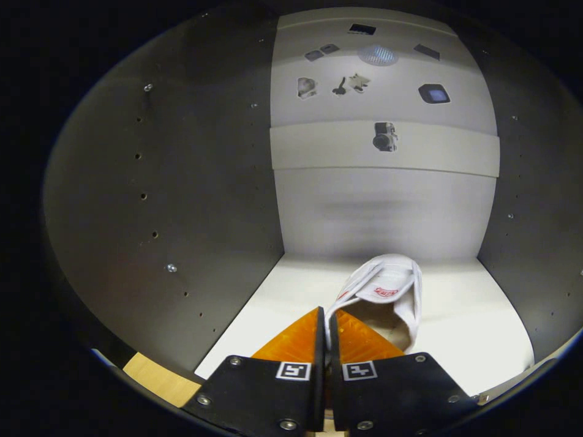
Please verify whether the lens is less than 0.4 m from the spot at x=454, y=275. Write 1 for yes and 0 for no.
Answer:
1
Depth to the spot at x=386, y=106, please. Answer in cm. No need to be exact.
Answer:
Approximately 21 cm.
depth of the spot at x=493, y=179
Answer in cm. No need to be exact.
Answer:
Approximately 17 cm.
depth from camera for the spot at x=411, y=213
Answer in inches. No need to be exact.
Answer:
Approximately 10 in.
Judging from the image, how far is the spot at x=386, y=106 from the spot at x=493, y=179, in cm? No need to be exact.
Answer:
Approximately 20 cm.
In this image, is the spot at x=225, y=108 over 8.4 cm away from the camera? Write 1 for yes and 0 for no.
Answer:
1
